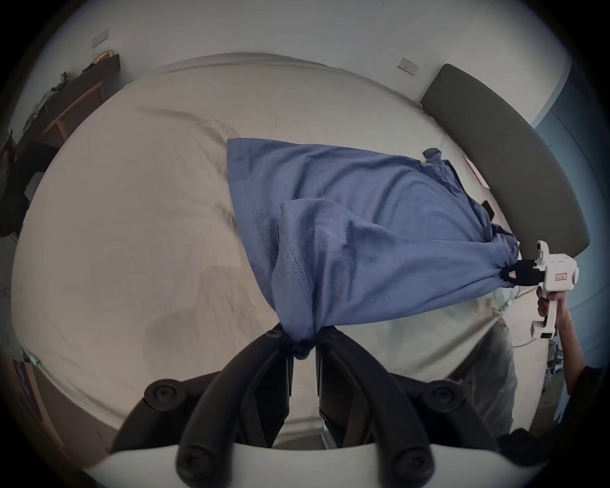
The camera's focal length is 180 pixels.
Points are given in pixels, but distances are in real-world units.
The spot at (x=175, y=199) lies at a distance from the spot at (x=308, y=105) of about 0.335 metres.
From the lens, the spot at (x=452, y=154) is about 0.520 metres away.
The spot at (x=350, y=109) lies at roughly 0.373 metres from the camera.
